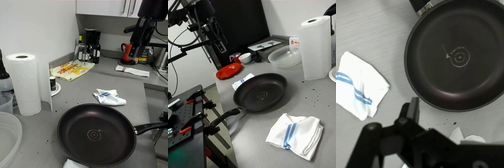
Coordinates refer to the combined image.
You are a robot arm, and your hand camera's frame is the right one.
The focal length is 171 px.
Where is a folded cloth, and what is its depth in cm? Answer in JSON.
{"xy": [358, 86], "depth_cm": 46.3}
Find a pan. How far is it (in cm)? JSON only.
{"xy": [465, 76], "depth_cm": 49.9}
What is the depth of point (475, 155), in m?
0.08
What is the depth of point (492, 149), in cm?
9.3
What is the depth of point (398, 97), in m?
0.53
